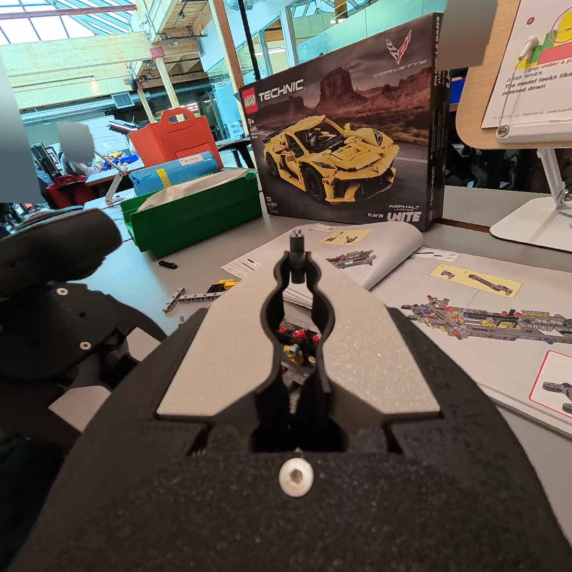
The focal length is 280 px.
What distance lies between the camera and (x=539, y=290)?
0.267m

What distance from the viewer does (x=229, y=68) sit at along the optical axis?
4.780m

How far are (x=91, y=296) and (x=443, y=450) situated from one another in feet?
0.758

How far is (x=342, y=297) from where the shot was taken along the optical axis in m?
0.099

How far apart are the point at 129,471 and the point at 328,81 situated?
0.517m

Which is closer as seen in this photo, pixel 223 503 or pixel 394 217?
pixel 223 503

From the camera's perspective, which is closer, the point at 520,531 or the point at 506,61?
the point at 520,531

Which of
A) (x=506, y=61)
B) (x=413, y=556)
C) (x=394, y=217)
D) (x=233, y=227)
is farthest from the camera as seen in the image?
(x=233, y=227)

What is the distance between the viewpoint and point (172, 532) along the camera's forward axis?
0.045m

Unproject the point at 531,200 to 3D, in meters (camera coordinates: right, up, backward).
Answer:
(0.397, 0.139, -0.429)

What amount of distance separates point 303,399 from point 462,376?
0.595 feet

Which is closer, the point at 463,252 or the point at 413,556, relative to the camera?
the point at 413,556

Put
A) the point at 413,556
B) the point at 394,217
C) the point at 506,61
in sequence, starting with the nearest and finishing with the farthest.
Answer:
1. the point at 413,556
2. the point at 506,61
3. the point at 394,217

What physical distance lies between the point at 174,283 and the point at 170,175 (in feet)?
3.140

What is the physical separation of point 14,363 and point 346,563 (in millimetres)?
197

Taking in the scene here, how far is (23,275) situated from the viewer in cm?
13.6

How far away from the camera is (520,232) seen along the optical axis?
361mm

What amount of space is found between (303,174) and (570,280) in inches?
17.07

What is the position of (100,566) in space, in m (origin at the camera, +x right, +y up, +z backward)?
(-0.026, -0.040, -0.042)

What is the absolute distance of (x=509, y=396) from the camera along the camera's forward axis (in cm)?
19.2

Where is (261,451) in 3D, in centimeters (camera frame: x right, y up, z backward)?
(-1.7, -12.0, -20.8)

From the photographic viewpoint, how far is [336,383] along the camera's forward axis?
7.0 centimetres

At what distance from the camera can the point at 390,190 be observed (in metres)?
0.437
